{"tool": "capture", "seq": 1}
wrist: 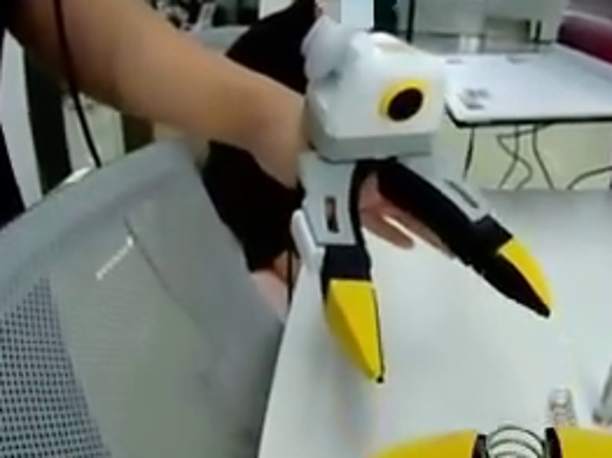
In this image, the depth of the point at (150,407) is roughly 27 centimeters.
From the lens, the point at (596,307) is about 38 centimeters away.
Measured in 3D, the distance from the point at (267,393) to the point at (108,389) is 14 centimeters.
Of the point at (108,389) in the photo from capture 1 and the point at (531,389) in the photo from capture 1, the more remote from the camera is the point at (531,389) in the photo from capture 1.
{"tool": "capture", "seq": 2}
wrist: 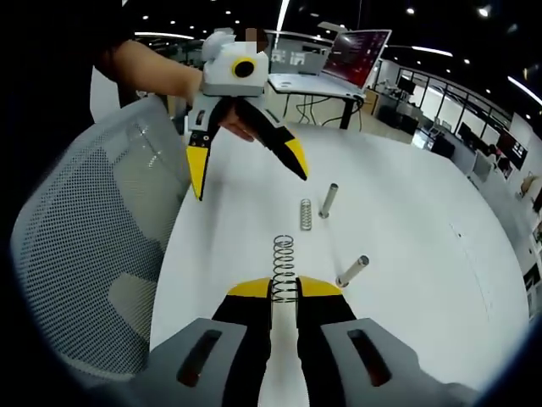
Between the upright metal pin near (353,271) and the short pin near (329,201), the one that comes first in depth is the upright metal pin.
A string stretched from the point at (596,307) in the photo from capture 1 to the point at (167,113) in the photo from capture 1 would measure 39 centimeters.
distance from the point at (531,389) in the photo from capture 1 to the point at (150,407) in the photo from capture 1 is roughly 25 centimeters
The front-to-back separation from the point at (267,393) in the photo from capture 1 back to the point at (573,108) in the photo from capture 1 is 10 centimeters.
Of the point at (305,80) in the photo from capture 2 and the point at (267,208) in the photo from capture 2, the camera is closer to the point at (267,208) in the photo from capture 2.
